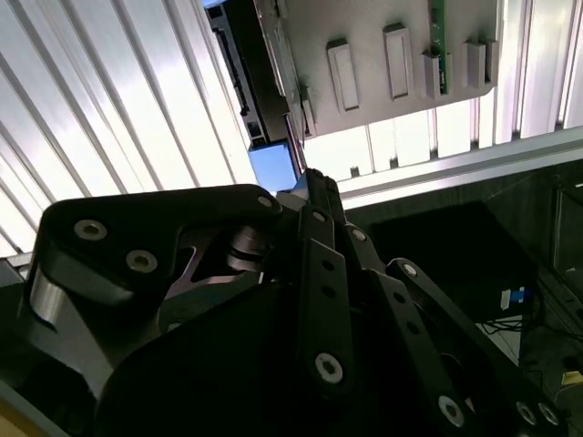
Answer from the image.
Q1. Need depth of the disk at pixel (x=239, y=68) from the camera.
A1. 16.7 centimetres

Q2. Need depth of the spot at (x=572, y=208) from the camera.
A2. 114.5 centimetres

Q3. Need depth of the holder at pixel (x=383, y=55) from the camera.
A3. 29.6 centimetres

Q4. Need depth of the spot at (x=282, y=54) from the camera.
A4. 21.5 centimetres

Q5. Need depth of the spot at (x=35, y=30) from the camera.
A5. 29.5 centimetres

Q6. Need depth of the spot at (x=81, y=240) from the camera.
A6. 7.3 centimetres

